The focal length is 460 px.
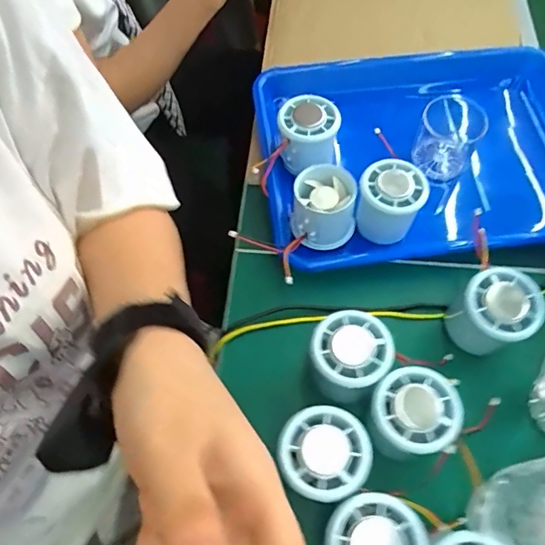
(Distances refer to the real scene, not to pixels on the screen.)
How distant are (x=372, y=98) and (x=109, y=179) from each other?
12.67 inches

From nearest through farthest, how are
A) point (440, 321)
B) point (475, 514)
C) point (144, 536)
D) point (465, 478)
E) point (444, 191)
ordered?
1. point (144, 536)
2. point (475, 514)
3. point (465, 478)
4. point (440, 321)
5. point (444, 191)

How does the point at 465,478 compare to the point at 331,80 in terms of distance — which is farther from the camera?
the point at 331,80

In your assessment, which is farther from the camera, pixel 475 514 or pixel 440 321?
pixel 440 321

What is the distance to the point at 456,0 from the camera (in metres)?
0.622

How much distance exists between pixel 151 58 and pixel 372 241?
1.151ft

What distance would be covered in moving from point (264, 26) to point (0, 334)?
54.4 cm

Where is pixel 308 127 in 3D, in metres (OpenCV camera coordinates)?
(0.032, -0.129, 0.417)

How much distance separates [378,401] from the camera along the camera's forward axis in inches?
11.97

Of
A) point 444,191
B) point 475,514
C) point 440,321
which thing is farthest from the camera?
point 444,191

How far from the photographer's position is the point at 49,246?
277 mm

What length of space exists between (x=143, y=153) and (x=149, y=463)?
0.268 m

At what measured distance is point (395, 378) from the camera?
30.9 cm

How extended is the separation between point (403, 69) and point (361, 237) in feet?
0.687

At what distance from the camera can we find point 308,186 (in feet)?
1.318

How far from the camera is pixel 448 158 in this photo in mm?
457

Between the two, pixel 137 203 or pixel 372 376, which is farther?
pixel 137 203

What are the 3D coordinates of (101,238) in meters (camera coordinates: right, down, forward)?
(-0.122, -0.024, 0.339)

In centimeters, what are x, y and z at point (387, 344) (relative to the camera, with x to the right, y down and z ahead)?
(8.2, 5.1, 31.9)

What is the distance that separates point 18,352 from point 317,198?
0.814 ft

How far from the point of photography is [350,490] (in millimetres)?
275

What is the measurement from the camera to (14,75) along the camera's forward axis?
0.252m

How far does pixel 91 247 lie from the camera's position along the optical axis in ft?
1.102
